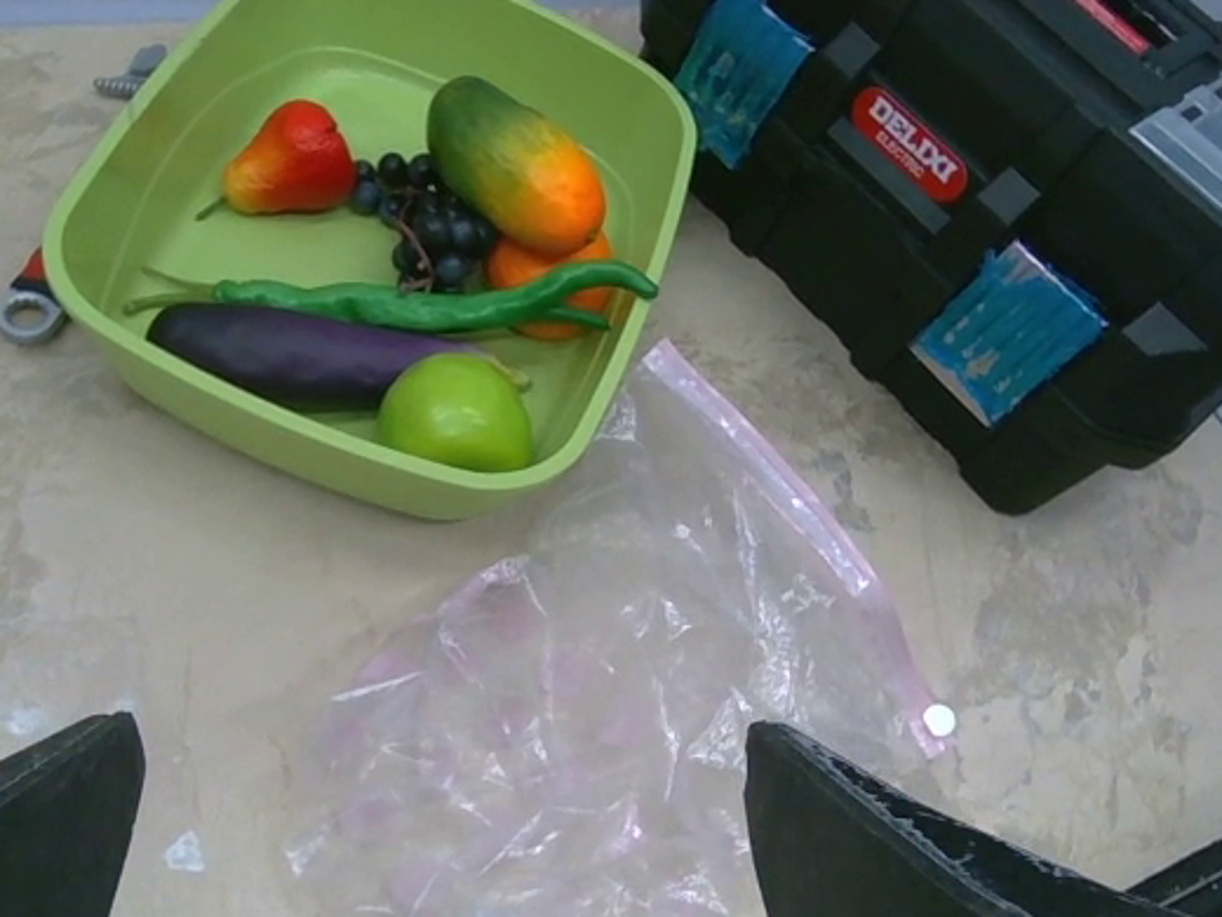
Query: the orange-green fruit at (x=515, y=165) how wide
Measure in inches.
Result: 2.3 inches
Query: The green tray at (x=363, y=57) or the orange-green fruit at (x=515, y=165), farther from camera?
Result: the green tray
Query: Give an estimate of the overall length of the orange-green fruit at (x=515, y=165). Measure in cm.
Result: 11.7 centimetres
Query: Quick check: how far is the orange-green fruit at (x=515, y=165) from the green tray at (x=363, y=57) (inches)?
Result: 8.2 inches
